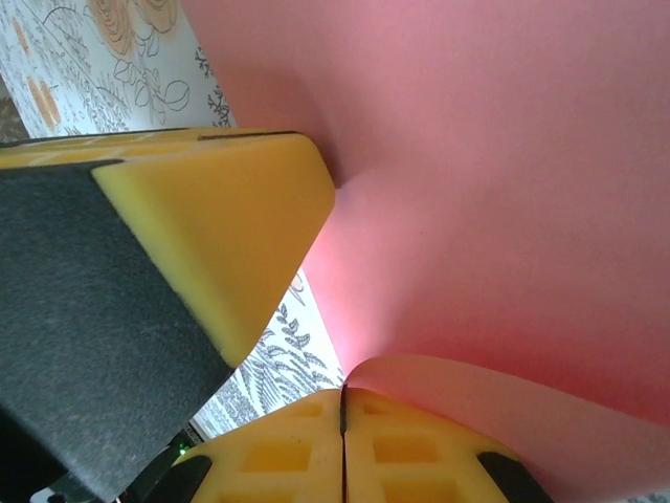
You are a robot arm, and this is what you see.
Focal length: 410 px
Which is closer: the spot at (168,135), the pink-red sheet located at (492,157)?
pink-red sheet located at (492,157)
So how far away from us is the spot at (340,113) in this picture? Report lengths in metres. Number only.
0.077
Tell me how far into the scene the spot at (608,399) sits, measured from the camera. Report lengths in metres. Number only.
0.062
